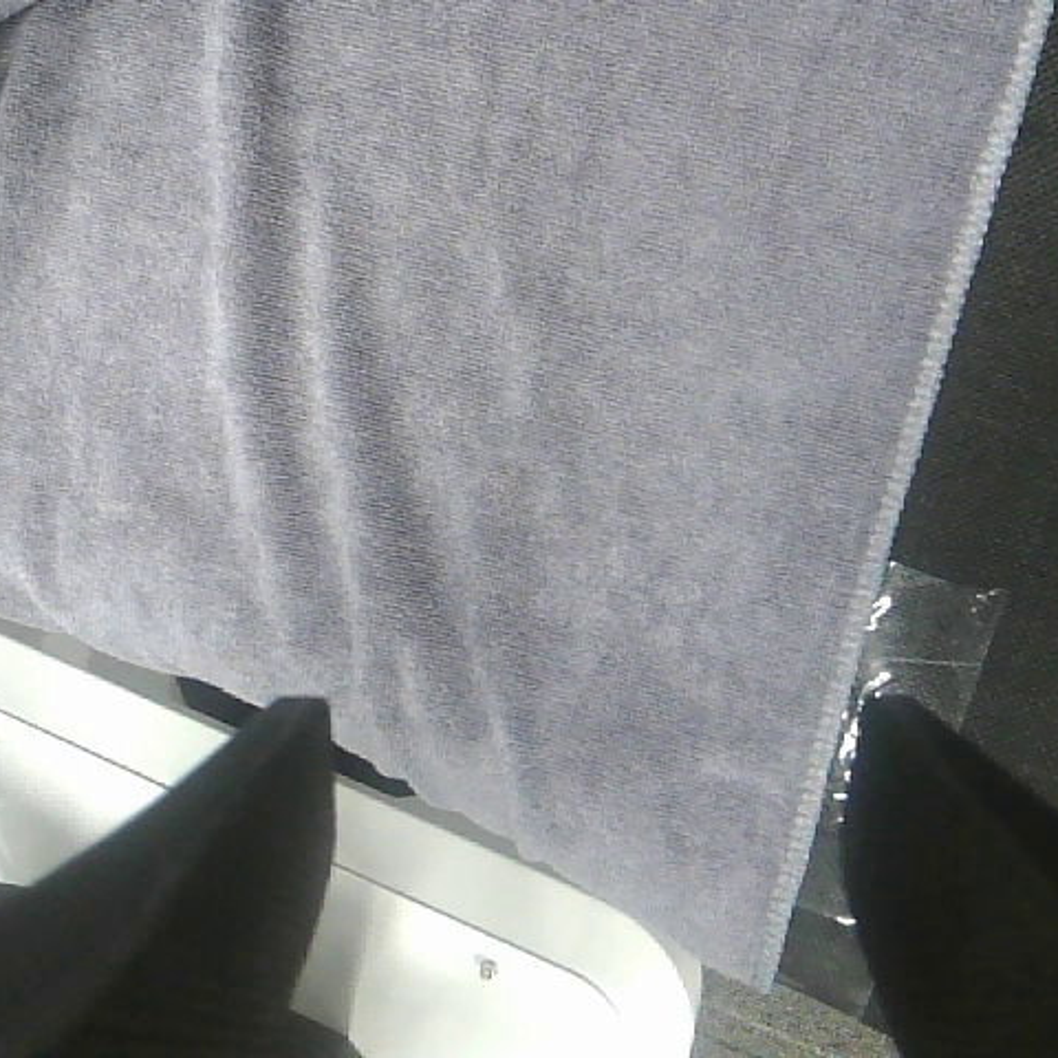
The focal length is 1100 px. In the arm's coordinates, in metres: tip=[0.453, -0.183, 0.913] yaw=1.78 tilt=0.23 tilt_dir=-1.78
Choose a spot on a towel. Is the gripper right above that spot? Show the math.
Towel: at (435, 333)
Going straight down, the gripper lands at: (713, 447)
Gap right in the image: about -0.075 m
Gap up in the image: about 0.024 m
Image right, in the arm's axes = (cos(yaw), sin(yaw)) = (cos(1.78), sin(1.78)) = (-0.208, 0.978)
Image up, in the arm's axes = (-sin(yaw), cos(yaw)) = (-0.978, -0.208)
Move = gap right * image right + gap up * image up = -0.075 * (-0.208, 0.978) + 0.024 * (-0.978, -0.208) = (-0.008, -0.078) m
New position = tip + move = (0.453, -0.183) + (-0.008, -0.078) = (0.445, -0.261) m
Distance to move = sqrt((-0.008)^2 + (-0.078)^2) = 0.078 m
Lined up (within 0.02 m)? 0.078 >= 0.02, so no
